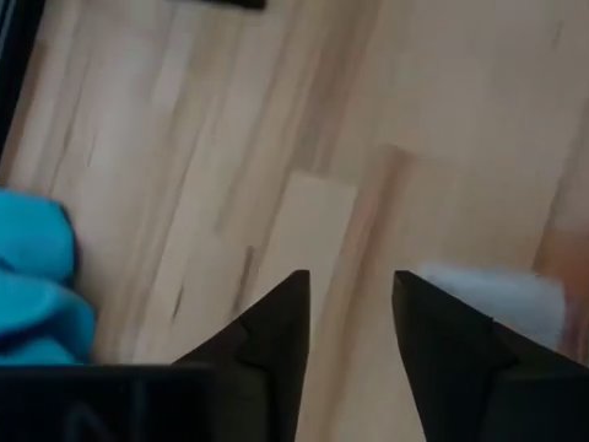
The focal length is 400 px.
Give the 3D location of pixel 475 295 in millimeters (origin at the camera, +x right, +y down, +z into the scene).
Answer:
(90, 37, 190)

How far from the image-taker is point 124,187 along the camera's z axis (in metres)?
0.280

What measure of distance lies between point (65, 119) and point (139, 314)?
0.525 feet

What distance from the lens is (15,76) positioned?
330 mm

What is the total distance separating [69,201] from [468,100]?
10.86 inches

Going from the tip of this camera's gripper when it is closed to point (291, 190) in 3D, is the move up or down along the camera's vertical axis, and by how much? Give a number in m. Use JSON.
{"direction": "up", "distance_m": 0.038}

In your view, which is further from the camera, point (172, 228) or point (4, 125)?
point (4, 125)

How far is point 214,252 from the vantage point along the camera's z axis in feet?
0.815

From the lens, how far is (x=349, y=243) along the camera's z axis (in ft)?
0.710

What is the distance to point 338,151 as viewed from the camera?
22.4cm

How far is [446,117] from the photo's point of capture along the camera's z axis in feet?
0.666

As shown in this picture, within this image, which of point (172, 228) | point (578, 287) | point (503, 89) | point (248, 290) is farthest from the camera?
point (172, 228)

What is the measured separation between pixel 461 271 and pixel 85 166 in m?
0.264

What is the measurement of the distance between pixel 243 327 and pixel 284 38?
215 mm

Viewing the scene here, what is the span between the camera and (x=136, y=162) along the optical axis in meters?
0.278

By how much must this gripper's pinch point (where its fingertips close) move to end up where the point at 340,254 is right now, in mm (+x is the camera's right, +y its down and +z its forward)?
(8, -2, 109)

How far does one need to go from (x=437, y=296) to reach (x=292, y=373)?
0.035 m

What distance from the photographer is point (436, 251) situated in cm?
19.9

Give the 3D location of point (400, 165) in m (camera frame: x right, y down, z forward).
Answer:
(0.057, -0.030, 0.210)

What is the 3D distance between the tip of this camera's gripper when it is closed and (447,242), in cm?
10.8

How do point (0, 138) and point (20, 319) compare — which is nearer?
point (20, 319)

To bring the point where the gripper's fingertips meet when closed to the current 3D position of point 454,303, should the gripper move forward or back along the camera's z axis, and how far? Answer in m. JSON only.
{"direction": "back", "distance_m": 0.028}

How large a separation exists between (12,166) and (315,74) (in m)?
0.255

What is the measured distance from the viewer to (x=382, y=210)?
0.211 metres

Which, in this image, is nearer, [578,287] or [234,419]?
[234,419]

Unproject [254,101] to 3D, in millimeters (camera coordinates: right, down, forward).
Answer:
(-24, -74, 248)

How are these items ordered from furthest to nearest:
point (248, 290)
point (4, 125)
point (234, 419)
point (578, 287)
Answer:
point (4, 125)
point (248, 290)
point (578, 287)
point (234, 419)
